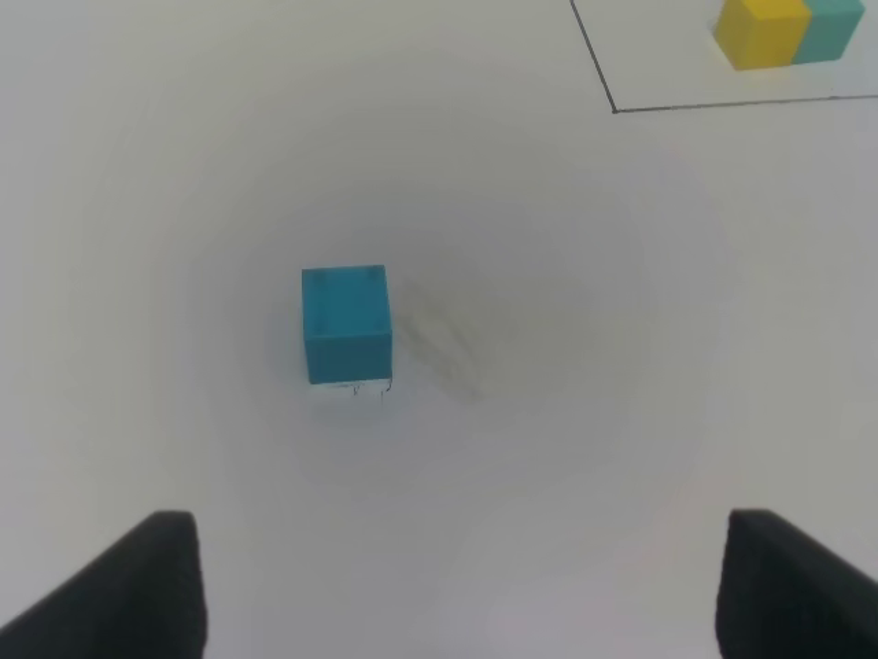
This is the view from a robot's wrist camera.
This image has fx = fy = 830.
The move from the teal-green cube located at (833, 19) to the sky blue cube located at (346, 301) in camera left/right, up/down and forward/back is 0.285 m to the left, 0.178 m down and 0.151 m back.
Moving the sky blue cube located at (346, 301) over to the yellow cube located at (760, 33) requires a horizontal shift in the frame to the right.
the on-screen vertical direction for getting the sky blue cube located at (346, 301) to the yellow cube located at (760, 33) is up
